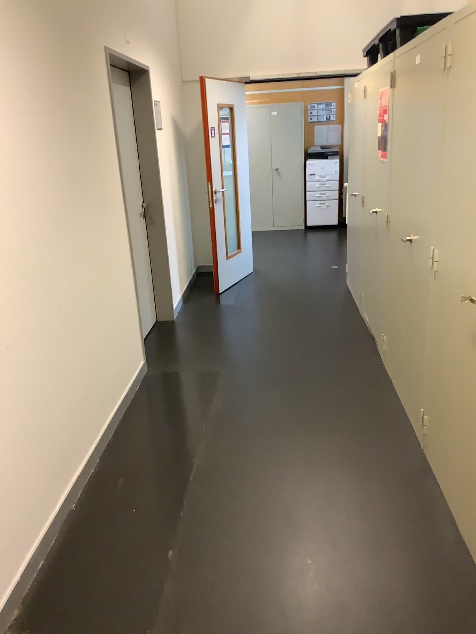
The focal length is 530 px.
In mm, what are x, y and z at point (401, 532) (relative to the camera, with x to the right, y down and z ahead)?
(642, 869, 2057)

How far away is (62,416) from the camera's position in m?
2.26

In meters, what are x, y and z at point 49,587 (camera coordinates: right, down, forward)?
(-0.68, 1.00, 1.91)

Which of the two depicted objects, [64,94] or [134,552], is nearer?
[134,552]

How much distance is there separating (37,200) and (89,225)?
626 mm

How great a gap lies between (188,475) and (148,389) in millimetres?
944

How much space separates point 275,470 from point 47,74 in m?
2.01

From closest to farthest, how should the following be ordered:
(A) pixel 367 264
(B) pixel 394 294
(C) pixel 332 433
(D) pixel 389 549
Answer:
1. (D) pixel 389 549
2. (C) pixel 332 433
3. (B) pixel 394 294
4. (A) pixel 367 264

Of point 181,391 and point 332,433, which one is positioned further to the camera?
point 181,391

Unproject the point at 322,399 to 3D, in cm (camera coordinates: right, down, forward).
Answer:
(51, 53, 312)

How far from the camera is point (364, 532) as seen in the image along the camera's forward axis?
2.07 m

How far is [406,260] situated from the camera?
273 centimetres

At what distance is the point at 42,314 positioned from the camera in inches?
81.9

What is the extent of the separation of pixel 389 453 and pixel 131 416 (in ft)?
4.68

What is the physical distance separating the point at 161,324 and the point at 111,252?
4.99 feet

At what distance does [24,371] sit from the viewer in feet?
6.37

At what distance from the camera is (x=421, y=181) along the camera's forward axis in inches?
94.6

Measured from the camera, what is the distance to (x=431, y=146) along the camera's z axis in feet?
7.32

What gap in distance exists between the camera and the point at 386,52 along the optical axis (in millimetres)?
3439

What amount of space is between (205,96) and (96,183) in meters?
2.45

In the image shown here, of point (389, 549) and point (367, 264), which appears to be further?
point (367, 264)

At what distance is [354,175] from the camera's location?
4.43 metres

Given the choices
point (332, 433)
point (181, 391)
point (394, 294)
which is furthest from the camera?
point (181, 391)
